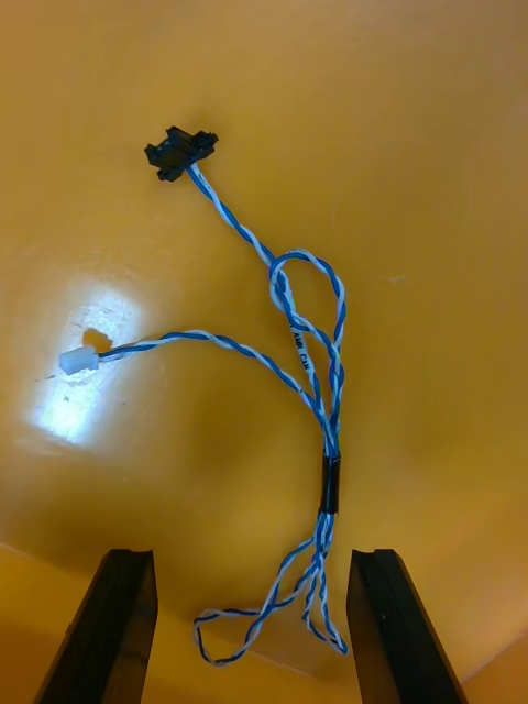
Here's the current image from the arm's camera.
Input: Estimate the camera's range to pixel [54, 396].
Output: 12.0 centimetres
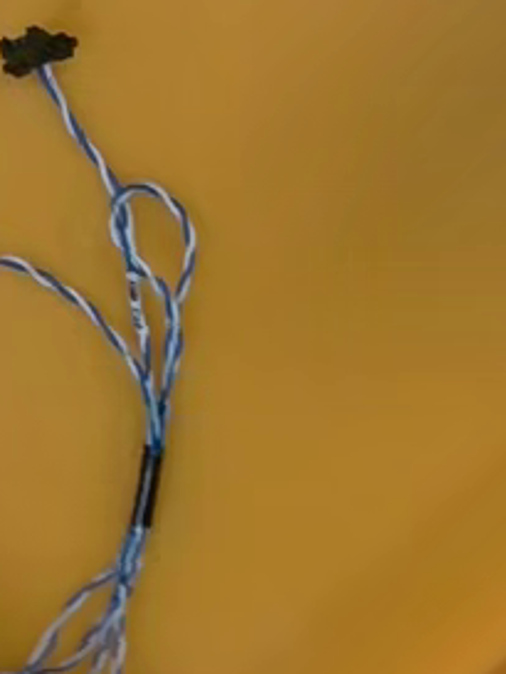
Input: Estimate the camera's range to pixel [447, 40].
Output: 20.1 centimetres
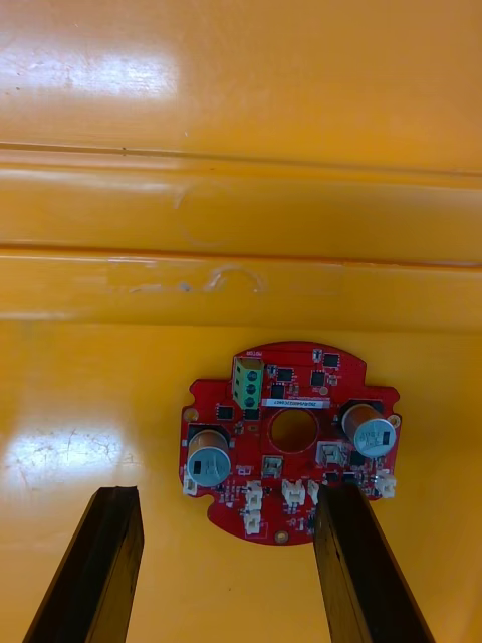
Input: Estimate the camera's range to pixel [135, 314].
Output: 8.3 centimetres
